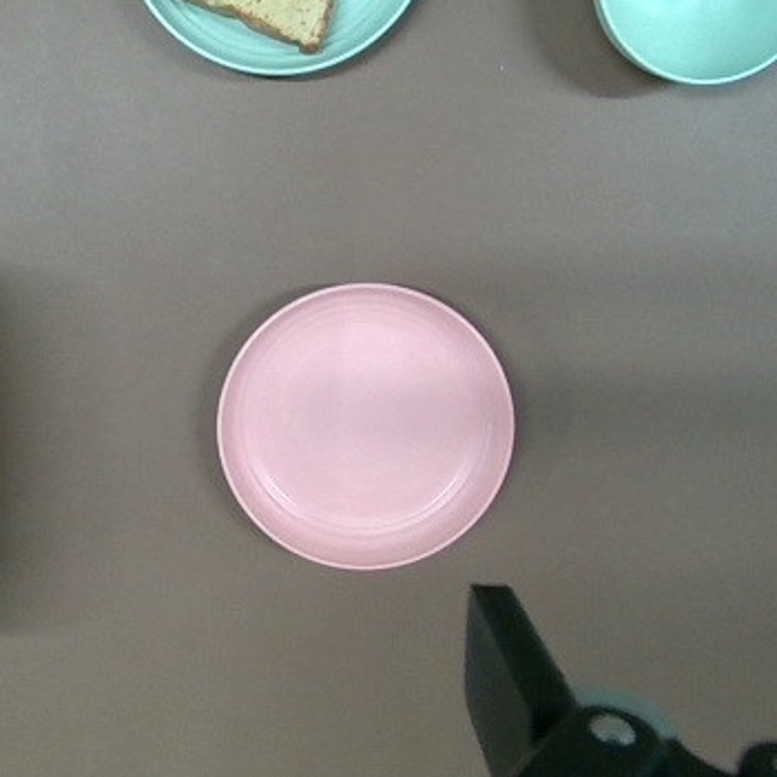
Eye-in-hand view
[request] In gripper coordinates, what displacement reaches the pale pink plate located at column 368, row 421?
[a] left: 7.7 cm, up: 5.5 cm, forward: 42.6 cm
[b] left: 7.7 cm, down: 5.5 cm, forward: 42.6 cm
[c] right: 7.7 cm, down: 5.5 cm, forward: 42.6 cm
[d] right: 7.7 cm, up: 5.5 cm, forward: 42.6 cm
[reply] c
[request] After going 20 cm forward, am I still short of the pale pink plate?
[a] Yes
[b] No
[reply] a
